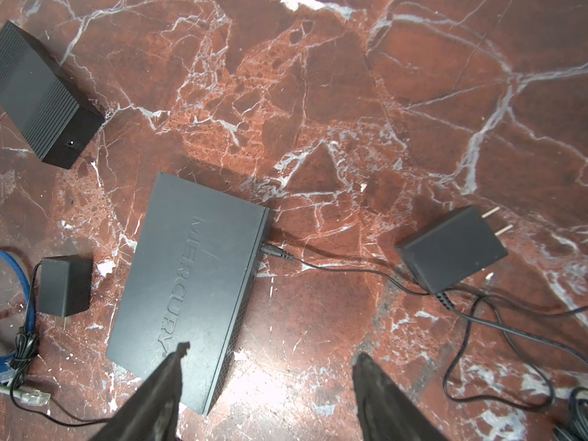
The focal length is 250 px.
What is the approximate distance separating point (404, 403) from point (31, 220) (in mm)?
368

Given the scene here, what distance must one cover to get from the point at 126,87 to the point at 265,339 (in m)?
0.265

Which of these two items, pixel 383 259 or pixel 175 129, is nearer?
pixel 383 259

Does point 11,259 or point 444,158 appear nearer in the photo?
point 444,158

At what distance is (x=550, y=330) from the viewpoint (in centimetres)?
18.5

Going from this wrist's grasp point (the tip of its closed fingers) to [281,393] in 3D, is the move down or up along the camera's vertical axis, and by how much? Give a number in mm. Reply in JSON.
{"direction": "down", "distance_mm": 81}

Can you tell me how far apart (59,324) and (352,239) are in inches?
12.05

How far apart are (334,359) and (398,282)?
2.96 inches

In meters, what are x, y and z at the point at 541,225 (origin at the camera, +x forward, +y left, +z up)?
(0.189, -0.165, -0.003)

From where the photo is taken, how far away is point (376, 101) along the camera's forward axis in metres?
0.205

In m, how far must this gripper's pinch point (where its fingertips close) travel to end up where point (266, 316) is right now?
0.117

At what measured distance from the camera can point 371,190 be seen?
20.2 cm

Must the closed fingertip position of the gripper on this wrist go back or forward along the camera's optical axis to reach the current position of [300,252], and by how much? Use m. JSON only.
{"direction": "forward", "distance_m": 0.113}

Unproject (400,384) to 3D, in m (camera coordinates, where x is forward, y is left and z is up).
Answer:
(0.194, -0.077, -0.114)

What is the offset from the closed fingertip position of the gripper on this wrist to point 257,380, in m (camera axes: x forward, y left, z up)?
(0.113, 0.019, -0.075)

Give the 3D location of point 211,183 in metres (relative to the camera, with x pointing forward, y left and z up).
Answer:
(0.219, 0.075, 0.031)

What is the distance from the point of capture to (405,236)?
7.79 inches

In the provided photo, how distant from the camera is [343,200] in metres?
0.204

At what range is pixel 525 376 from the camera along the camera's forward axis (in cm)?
18.5

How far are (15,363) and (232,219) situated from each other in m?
0.277

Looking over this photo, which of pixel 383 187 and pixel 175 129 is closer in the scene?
pixel 383 187

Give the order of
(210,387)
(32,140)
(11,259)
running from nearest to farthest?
(210,387), (32,140), (11,259)

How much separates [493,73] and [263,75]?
0.560 ft

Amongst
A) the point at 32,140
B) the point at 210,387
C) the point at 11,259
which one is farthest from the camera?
the point at 11,259

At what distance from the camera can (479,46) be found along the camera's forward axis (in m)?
0.197

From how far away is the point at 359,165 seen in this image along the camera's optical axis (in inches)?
8.03

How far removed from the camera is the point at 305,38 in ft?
0.701
